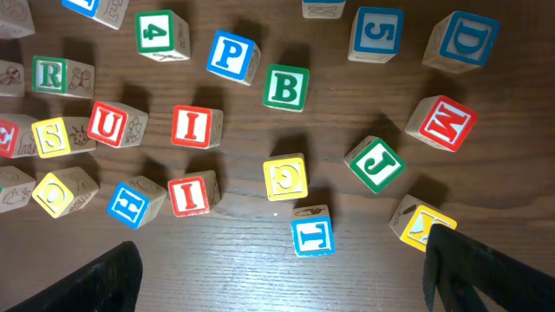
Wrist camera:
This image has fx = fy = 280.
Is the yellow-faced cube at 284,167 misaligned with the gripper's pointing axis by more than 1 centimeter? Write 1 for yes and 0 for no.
1
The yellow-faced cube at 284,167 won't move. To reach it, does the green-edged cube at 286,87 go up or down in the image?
Down.
